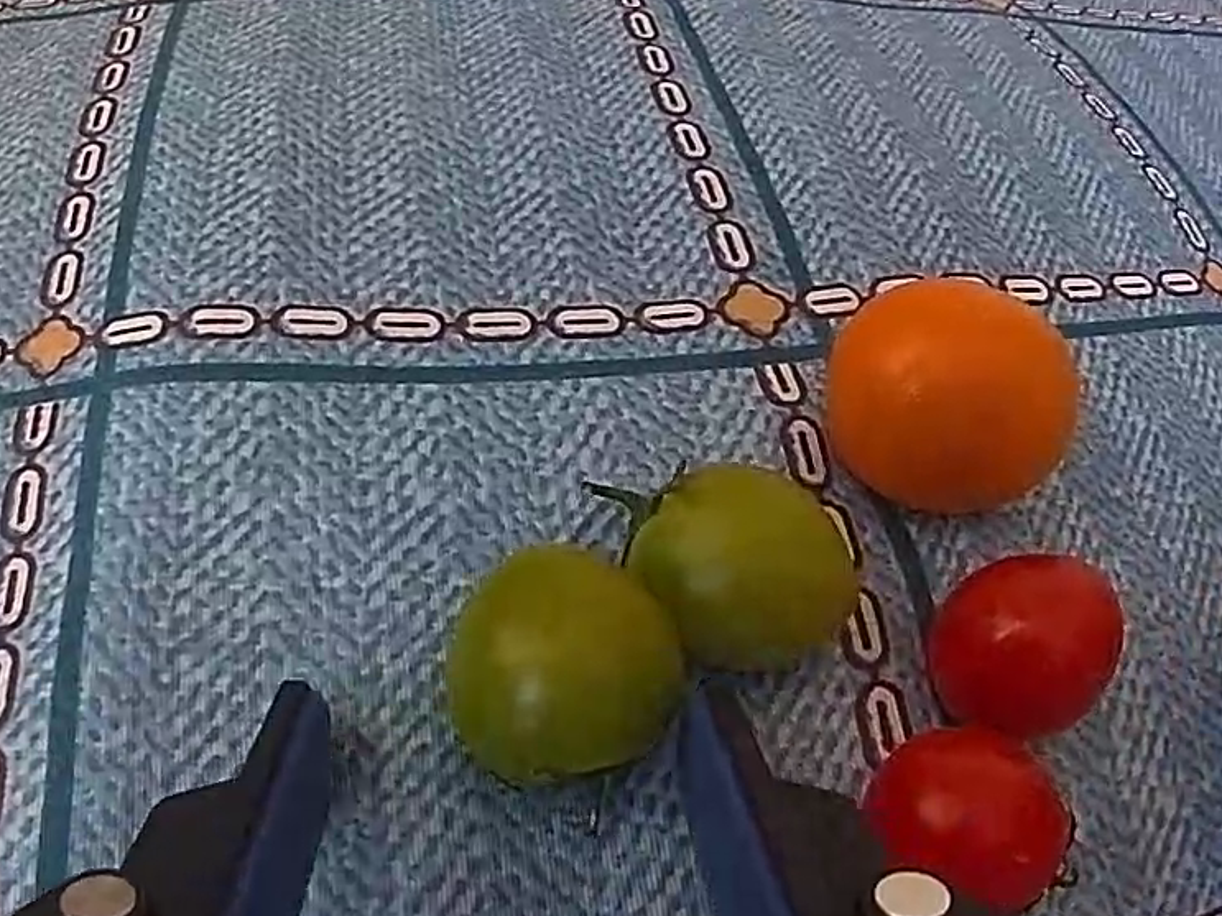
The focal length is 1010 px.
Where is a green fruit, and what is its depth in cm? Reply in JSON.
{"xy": [564, 671], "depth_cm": 11.4}
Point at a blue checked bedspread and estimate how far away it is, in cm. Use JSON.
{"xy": [53, 316], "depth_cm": 17.0}
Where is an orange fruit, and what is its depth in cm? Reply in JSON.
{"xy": [948, 390], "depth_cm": 13.7}
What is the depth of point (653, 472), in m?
0.158
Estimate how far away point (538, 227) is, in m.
0.191
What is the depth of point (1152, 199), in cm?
21.0
